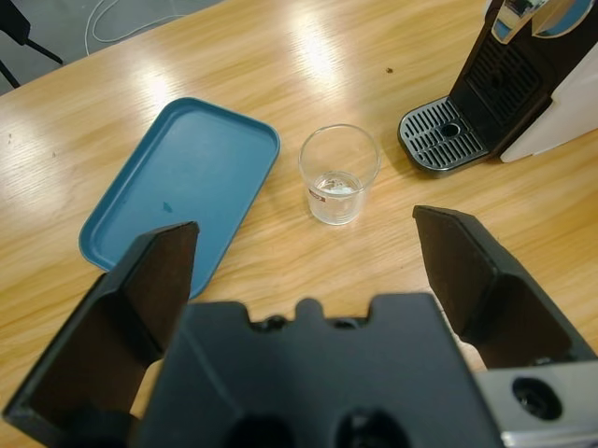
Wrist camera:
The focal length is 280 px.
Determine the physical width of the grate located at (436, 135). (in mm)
approx. 74 millimeters

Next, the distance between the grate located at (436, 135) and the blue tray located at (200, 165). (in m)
approx. 0.280 meters

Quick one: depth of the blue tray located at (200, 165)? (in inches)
approx. 13.6 inches

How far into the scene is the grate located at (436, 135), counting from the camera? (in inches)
approx. 12.0 inches

